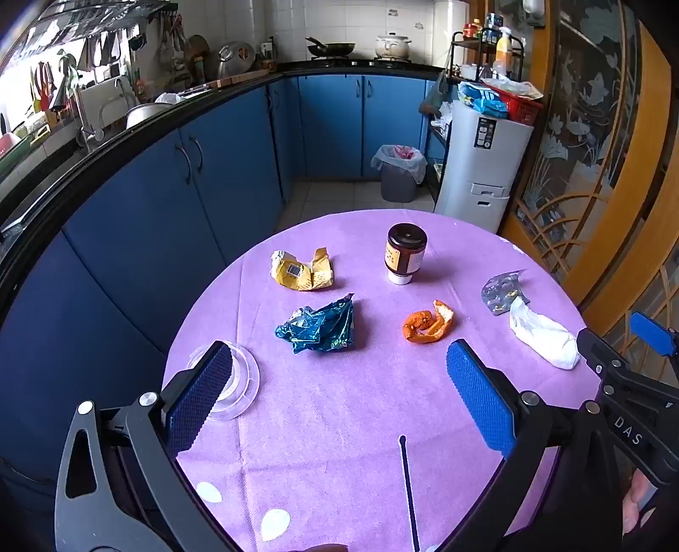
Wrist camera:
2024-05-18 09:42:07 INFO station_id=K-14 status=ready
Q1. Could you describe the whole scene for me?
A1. A gripper with blue pads reaches over a round table with a purple cover, where crumpled wrappers, a dark-lidded jar, a piece of orange peel, a white tissue and a clear plastic lid or dish are scattered. Behind it is a kitchen with blue cabinets, a dark countertop, pans on the stove and a bin. Wooden doors with patterned glass stand on the right.

Q2. How far apart are the orange peel located at (x=428, y=325) and the grey trash bin located at (x=399, y=172) in real space, point to point? Round it.
A2. Best guess: 129 cm.

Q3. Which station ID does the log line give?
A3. The log line gives the station ID as K-14.

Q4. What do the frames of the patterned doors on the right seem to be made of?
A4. Wood

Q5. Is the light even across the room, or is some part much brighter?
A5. The window area at the upper left is much brighter than the rest of the room.

Q6. What's the length of the vector from the crumpled blue foil wrapper located at (x=318, y=325) to the round desk located at (x=339, y=424)? Round it.
A6. Approximately 10 cm.

